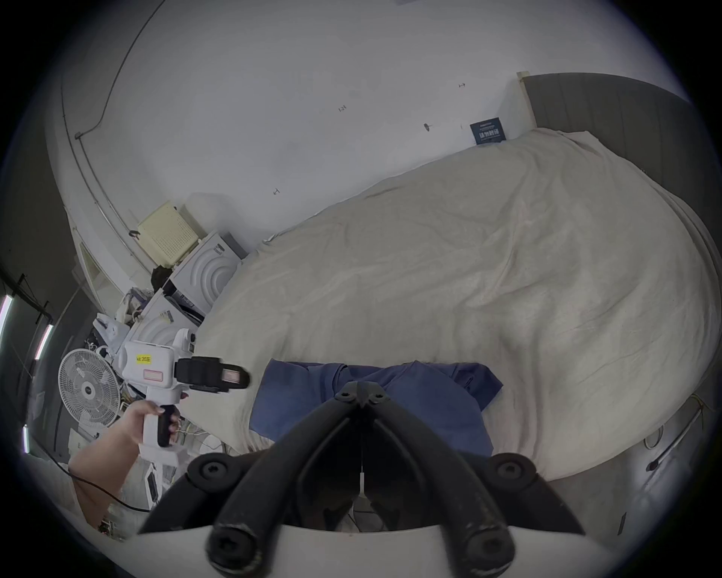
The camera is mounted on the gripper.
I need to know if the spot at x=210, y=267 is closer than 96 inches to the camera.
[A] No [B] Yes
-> B
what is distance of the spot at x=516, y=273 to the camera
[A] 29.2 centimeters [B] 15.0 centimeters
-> A
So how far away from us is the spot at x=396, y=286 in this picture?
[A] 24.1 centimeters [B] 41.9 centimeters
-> B
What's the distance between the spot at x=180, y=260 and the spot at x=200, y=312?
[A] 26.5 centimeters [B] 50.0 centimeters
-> B
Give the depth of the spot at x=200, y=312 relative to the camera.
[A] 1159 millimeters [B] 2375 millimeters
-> A
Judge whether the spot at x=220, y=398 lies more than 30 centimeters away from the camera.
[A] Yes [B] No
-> A
